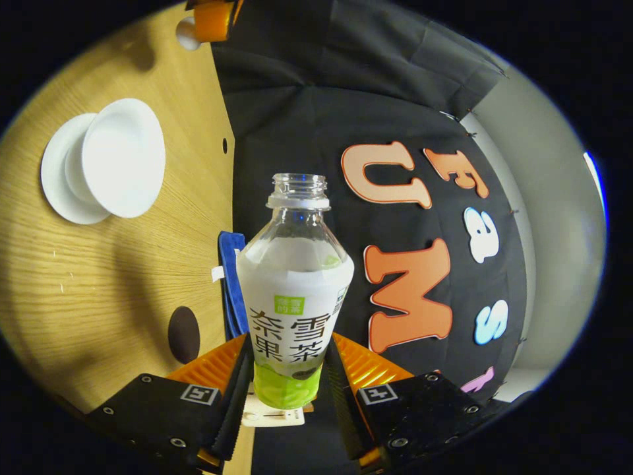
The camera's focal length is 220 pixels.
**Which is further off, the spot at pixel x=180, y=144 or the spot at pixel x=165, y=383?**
My answer is the spot at pixel x=180, y=144.

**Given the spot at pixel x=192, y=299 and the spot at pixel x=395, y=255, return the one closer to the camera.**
Going with the spot at pixel x=192, y=299.

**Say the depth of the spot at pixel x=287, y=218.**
About 9.1 centimeters from the camera.

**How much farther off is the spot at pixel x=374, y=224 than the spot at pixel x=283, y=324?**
The spot at pixel x=374, y=224 is farther by 51.8 centimeters.

